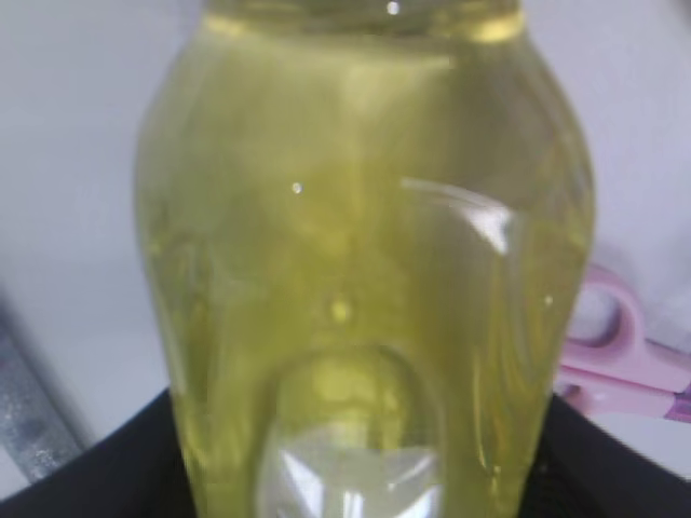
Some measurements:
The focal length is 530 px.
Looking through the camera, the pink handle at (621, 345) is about 13.2 cm away.
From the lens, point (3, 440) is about 13.2 cm away.
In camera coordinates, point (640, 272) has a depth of 12.5 cm.
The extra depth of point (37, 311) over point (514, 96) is 2.1 cm.
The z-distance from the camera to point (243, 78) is 10.7 cm.
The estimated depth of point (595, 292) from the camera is 12.7 cm.
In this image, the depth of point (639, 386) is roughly 13.6 cm.
